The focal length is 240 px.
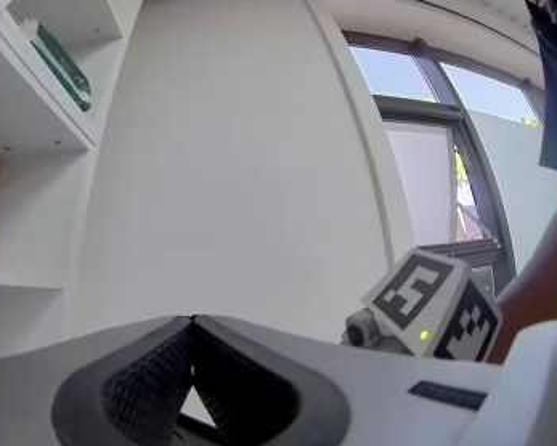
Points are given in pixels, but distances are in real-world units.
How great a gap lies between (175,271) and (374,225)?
0.637 meters

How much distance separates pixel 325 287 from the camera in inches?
28.91

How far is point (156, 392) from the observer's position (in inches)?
2.78

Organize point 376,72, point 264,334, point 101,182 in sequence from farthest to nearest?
point 376,72 > point 101,182 > point 264,334

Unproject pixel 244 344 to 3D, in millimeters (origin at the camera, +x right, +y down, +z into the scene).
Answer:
(-10, 43, 83)

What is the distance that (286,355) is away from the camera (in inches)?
2.96

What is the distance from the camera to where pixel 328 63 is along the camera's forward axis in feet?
3.277

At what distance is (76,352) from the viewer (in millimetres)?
55

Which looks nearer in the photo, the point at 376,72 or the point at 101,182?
the point at 101,182

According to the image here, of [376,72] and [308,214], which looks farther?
[376,72]

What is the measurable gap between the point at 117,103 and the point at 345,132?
902 mm

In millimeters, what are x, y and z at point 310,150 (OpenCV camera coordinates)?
(118, -248, 844)

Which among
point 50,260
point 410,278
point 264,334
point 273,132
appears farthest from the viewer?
point 273,132

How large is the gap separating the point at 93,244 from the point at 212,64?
2.832 ft

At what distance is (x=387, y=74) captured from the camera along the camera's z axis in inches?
62.48

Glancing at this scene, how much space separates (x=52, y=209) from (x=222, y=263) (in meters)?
0.471

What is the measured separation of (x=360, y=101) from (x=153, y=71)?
0.877 meters

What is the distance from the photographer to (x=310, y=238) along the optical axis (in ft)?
2.499

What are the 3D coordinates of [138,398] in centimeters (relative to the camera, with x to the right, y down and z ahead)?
(-3.9, 5.8, 6.1)

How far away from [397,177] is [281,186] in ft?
1.379

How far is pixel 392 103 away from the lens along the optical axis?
53.47 inches

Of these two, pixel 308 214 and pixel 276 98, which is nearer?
pixel 308 214

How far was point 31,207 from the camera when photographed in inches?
10.90
